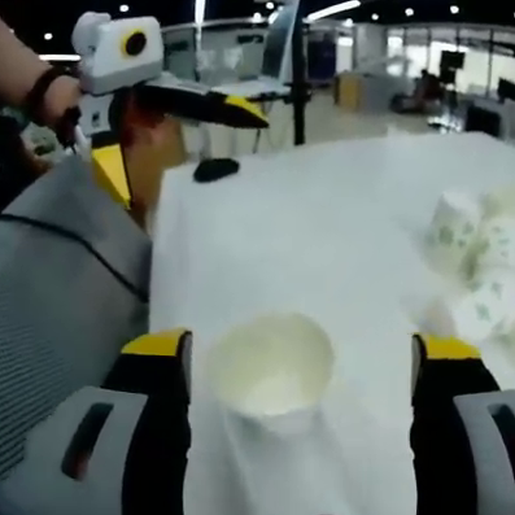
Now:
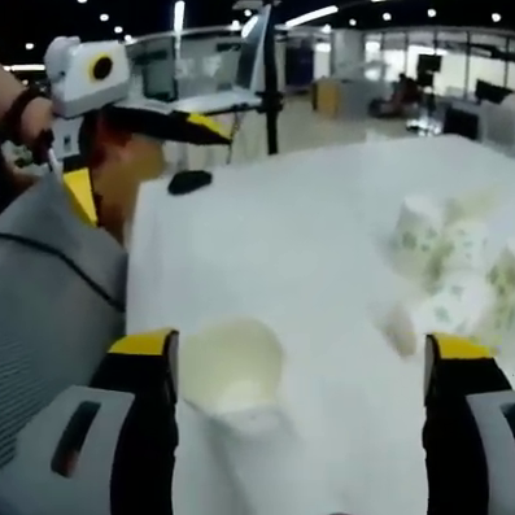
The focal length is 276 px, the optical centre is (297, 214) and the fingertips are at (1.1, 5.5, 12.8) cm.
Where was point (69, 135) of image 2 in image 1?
[98, 112]
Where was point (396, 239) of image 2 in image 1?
[432, 234]
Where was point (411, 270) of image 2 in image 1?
[446, 267]
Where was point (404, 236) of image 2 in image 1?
[441, 231]
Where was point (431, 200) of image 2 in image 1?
[468, 195]
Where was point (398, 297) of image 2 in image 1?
[437, 293]
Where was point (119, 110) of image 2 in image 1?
[152, 89]
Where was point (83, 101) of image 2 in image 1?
[114, 78]
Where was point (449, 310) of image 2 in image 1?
[489, 308]
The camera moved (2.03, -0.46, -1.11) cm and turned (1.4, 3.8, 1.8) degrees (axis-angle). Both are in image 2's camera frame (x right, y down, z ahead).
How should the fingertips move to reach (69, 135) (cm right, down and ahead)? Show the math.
Match in image 1: (98, 112)
Lens distortion: large, but it mostly cancels out here
Without the rotation = (98, 112) rotated by (-1.4, -3.8, -1.8) degrees = (67, 121)
Disparity in y = 121 − 135 = -14 px
Pixels from centre = 121 − 214 = -93 px
Depth = (focal length × move down − pixels from centre × move ahead) ÷ disparity = (276 × (-0.46) − (-93) × (-1.11)) ÷ (-14) = (-126.96 − 103.23) ÷ (-14) = -230.19 ÷ (-14) = 16.4 cm
Right of the camera ≈ -19.1 cm
Down from the camera ≈ -6.6 cm
Offset = (right, down, depth) − fingertips = (-19.1, -6.6, 16.4) − (1.1, 5.5, 12.8) = (-20.2, -12.1, 3.6) cm
If I closed now, would that point be between the fingertips? no
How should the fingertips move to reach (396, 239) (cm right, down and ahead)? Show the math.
Match in image 1: (432, 234)
Lens distortion: too large to triangulate
Depth ≈ 32.0 cm
Right of the camera ≈ 12.0 cm
Down from the camera ≈ 3.0 cm
Offset = (right, down, depth) − fingertips = (12.0, 3.0, 32.0) − (1.1, 5.5, 12.8) = (10.9, -2.5, 19.2) cm
If I closed now, would that point be between the fingertips? no
